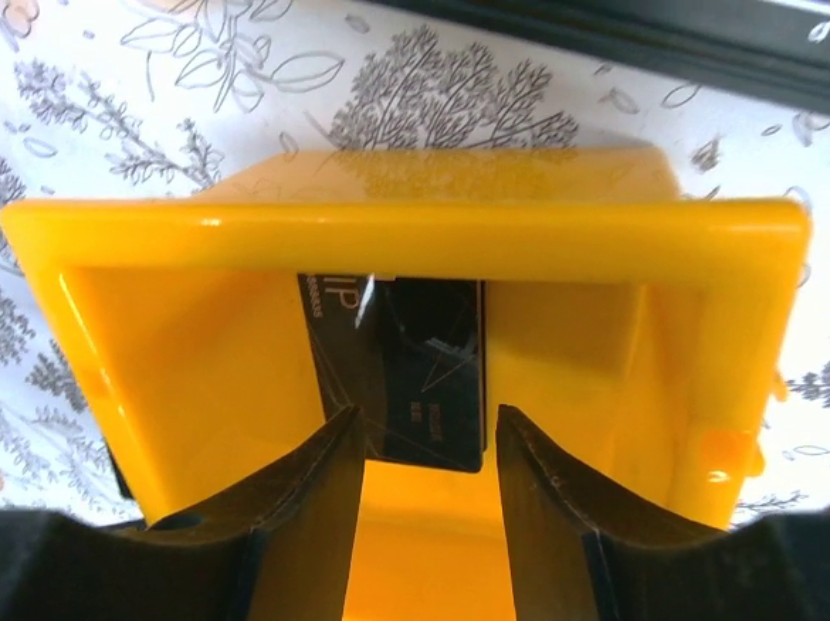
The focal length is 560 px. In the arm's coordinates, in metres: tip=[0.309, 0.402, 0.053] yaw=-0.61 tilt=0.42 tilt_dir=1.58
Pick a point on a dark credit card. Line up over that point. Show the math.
Dark credit card: pixel (395, 340)
Going straight down, the gripper lands at: (441, 392)
Offset right in the image ≈ -0.013 m
Offset up in the image ≈ 0.015 m
Image right, in the arm's axes = (cos(yaw), sin(yaw)) = (cos(-0.61), sin(-0.61)) = (0.820, -0.573)
Image up, in the arm's axes = (-sin(yaw), cos(yaw)) = (0.573, 0.820)
Move = offset right × image right + offset up × image up = -0.013 × (0.820, -0.573) + 0.015 × (0.573, 0.820) = (-0.002, 0.020) m
New position = tip + move = (0.309, 0.402) + (-0.002, 0.020) = (0.307, 0.422) m
Distance to move = √((-0.002)² + 0.020²) = 0.02010 m
Lined up already (within 0.02 m)? 0.02010 ≥ 0.02, so no
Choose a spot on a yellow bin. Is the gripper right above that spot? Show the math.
Yellow bin: pixel (637, 304)
Going straight down, the gripper lands at: (441, 392)
Offset right in the image ≈ 0.049 m
Offset up in the image ≈ 0.027 m
Image right, in the arm's axes = (cos(yaw), sin(yaw)) = (cos(-0.61), sin(-0.61)) = (0.820, -0.573)
Image up, in the arm's axes = (-sin(yaw), cos(yaw)) = (0.573, 0.820)
Move = offset right × image right + offset up × image up = 0.049 × (0.820, -0.573) + 0.027 × (0.573, 0.820) = (0.056, -0.006) m
New position = tip + move = (0.309, 0.402) + (0.056, -0.006) = (0.365, 0.396) m
Distance to move = √(0.056² + (-0.006)²) = 0.056 m
Lined up (within 0.02 m)? 0.056 ≥ 0.02, so no
